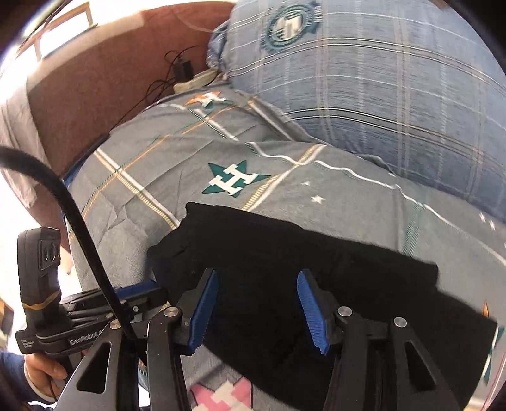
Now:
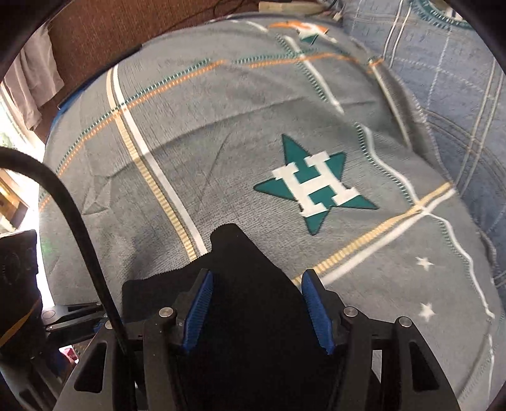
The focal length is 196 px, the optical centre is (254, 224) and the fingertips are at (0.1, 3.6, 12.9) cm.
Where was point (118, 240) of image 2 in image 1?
[135, 232]
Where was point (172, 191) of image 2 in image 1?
[161, 205]
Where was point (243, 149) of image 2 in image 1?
[191, 176]
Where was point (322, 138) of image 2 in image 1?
[230, 157]
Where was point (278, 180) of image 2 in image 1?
[213, 185]
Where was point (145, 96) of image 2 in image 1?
[132, 162]
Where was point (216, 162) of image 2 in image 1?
[180, 185]
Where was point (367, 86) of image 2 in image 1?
[249, 118]
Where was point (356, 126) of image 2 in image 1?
[246, 144]
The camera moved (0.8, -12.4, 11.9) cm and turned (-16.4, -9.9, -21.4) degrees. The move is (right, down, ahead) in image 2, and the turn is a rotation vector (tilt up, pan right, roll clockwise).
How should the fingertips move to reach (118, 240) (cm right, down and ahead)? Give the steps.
Match in image 1: (135, 232)
Lens distortion: too large to triangulate
Depth by eye ≈ 13.1 cm
Right of the camera ≈ -11.1 cm
Down from the camera ≈ 1.3 cm
Offset = (right, down, depth) − fingertips = (-11.1, 1.3, 13.1) − (0.1, 3.6, 12.9) = (-11.2, -2.3, 0.2) cm
Would closing now pinch that exact spot? no
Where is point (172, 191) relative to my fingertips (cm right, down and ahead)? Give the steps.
Match in image 1: (161, 205)
Lens distortion: too large to triangulate
Depth by eye ≈ 15.8 cm
Right of the camera ≈ -7.1 cm
Down from the camera ≈ -2.8 cm
Offset = (right, down, depth) − fingertips = (-7.1, -2.8, 15.8) − (0.1, 3.6, 12.9) = (-7.2, -6.4, 2.9) cm
Would closing now pinch that exact spot? no
